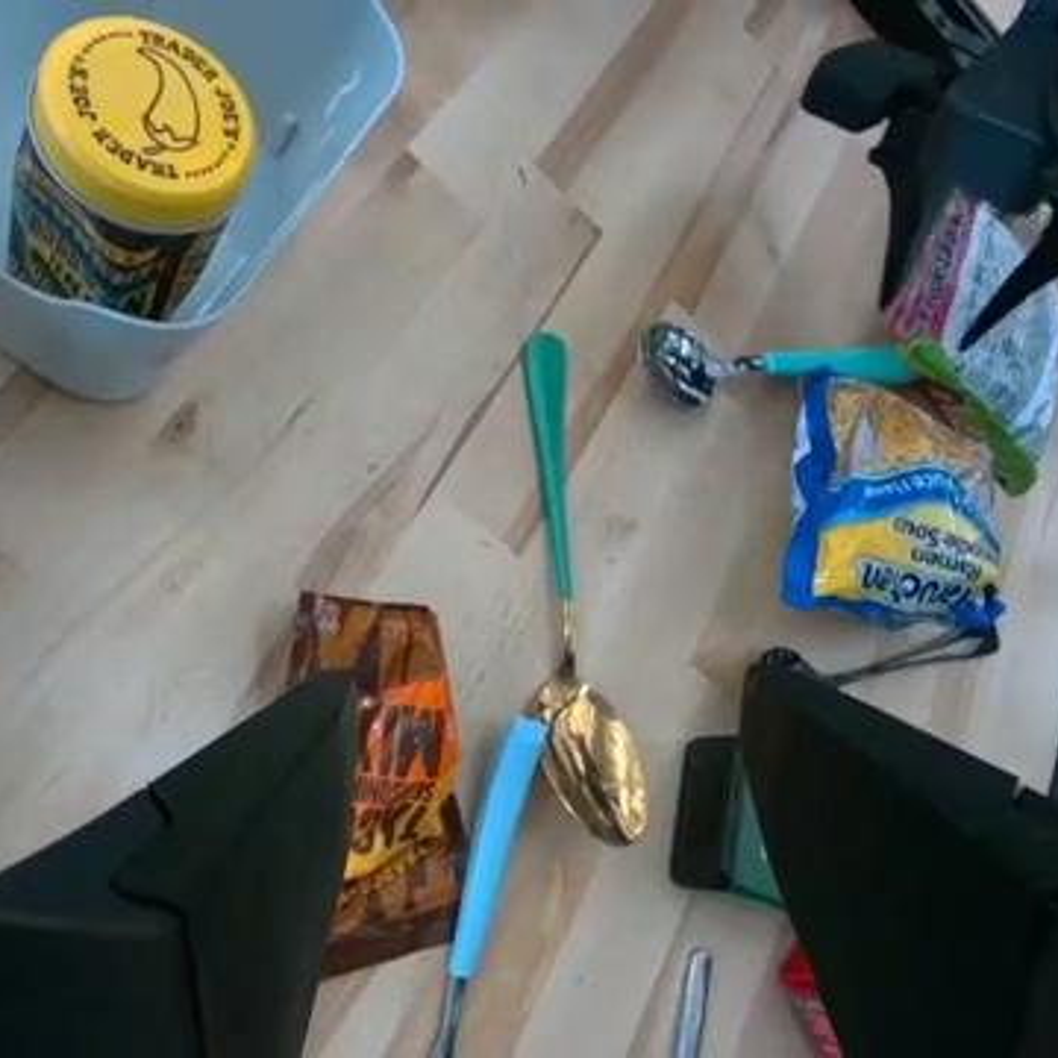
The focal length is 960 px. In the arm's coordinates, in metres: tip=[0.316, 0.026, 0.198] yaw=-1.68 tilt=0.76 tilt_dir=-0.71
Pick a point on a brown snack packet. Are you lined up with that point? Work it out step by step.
Brown snack packet: at (374, 642)
Spot straight below the gripper: (175, 756)
Error right in the image ≈ 0.050 m
Error up in the image ≈ 0.034 m
Image right, in the arm's axes = (cos(yaw), sin(yaw)) = (cos(-1.68), sin(-1.68)) = (-0.109, -0.994)
Image up, in the arm's axes = (-sin(yaw), cos(yaw)) = (0.994, -0.109)
Move = error right * image right + error up * image up = 0.050 * (-0.109, -0.994) + 0.034 * (0.994, -0.109) = (0.028, -0.053) m
Target = tip + move = (0.316, 0.026) + (0.028, -0.053) = (0.344, -0.027) m
Length of the move = sqrt(0.028^2 + (-0.053)^2) = 0.060 m
Lined up (within 0.02 m)? 0.060 >= 0.02, so no
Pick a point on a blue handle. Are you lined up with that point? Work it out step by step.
Blue handle: at (498, 821)
Spot straight below the gripper: (175, 756)
Error right in the image ≈ 0.107 m
Error up in the image ≈ -0.020 m
Image right, in the arm's axes = (cos(yaw), sin(yaw)) = (cos(-1.68), sin(-1.68)) = (-0.109, -0.994)
Image up, in the arm's axes = (-sin(yaw), cos(yaw)) = (0.994, -0.109)
Move = error right * image right + error up * image up = 0.107 * (-0.109, -0.994) + (-0.020) * (0.994, -0.109) = (-0.032, -0.104) m
Target = tip + move = (0.316, 0.026) + (-0.032, -0.104) = (0.284, -0.078) m
Length of the move = sqrt((-0.032)^2 + (-0.104)^2) = 0.109 m
Lined up (within 0.02 m)? 0.109 >= 0.02, so no
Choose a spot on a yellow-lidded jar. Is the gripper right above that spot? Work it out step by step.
Yellow-lidded jar: at (139, 145)
Spot straight below the gripper: (175, 756)
Error right in the image ≈ -0.041 m
Error up in the image ≈ 0.127 m
Image right, in the arm's axes = (cos(yaw), sin(yaw)) = (cos(-1.68), sin(-1.68)) = (-0.109, -0.994)
Image up, in the arm's axes = (-sin(yaw), cos(yaw)) = (0.994, -0.109)
Move = error right * image right + error up * image up = -0.041 * (-0.109, -0.994) + 0.127 * (0.994, -0.109) = (0.131, 0.027) m
Target = tip + move = (0.316, 0.026) + (0.131, 0.027) = (0.447, 0.053) m
Length of the move = sqrt(0.131^2 + 0.027^2) = 0.134 m
Lined up (within 0.02 m)? 0.134 >= 0.02, so no
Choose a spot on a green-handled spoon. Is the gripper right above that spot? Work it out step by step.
Green-handled spoon: at (595, 768)
Spot straight below the gripper: (175, 756)
Error right in the image ≈ 0.140 m
Error up in the image ≈ -0.003 m
Image right, in the arm's axes = (cos(yaw), sin(yaw)) = (cos(-1.68), sin(-1.68)) = (-0.109, -0.994)
Image up, in the arm's axes = (-sin(yaw), cos(yaw)) = (0.994, -0.109)
Move = error right * image right + error up * image up = 0.140 * (-0.109, -0.994) + (-0.003) * (0.994, -0.109) = (-0.018, -0.139) m
Target = tip + move = (0.316, 0.026) + (-0.018, -0.139) = (0.298, -0.113) m
Length of the move = sqrt((-0.018)^2 + (-0.139)^2) = 0.140 m
Lined up (within 0.02 m)? 0.140 >= 0.02, so no
